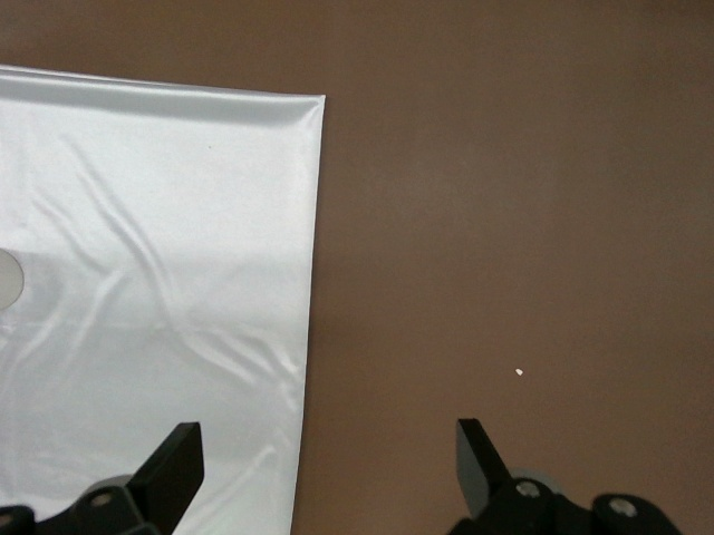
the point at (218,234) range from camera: 23.1in
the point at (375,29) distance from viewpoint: 22.0in
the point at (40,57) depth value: 22.1in
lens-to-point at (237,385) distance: 24.0in
